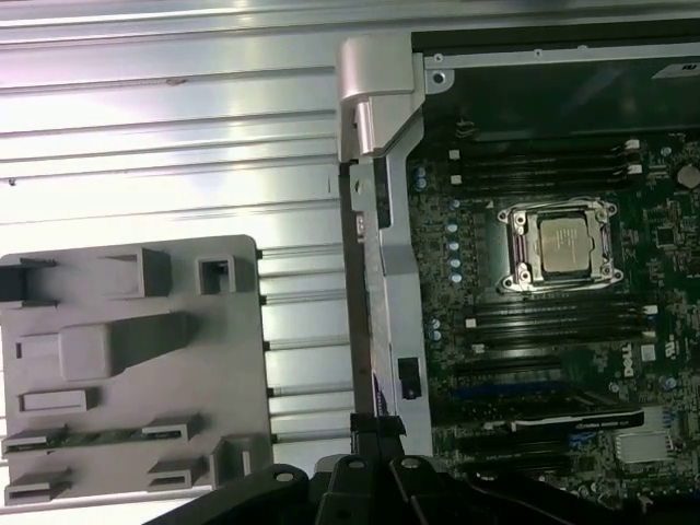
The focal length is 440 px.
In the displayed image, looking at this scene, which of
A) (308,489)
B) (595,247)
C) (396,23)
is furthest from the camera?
(396,23)

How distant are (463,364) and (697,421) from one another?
0.669 feet

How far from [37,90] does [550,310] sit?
48.2 centimetres

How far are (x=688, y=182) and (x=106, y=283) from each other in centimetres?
49.6

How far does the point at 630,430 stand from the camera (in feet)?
1.15

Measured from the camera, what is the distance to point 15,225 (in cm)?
37.3

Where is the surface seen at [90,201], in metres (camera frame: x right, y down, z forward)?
(-0.225, -0.059, 0.374)

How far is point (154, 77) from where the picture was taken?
380mm

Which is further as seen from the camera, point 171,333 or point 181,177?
point 181,177

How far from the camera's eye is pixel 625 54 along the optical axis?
216mm

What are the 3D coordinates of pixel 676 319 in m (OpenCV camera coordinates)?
(0.276, 0.043, 0.361)

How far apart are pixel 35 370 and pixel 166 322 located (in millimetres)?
137

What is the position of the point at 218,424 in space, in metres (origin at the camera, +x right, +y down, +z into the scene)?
(-0.109, 0.131, 0.363)

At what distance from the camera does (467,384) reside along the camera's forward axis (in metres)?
0.35

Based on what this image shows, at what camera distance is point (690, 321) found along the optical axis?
36.1 centimetres

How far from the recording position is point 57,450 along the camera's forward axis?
35.7cm

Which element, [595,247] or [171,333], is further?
[595,247]

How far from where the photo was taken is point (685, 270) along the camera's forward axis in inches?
14.26

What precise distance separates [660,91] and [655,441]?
27.1 centimetres

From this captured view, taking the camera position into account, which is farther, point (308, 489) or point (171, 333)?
point (171, 333)

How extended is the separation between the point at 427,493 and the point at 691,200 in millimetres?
396

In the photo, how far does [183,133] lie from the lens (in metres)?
0.38

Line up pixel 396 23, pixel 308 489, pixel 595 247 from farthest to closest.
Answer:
pixel 396 23
pixel 595 247
pixel 308 489
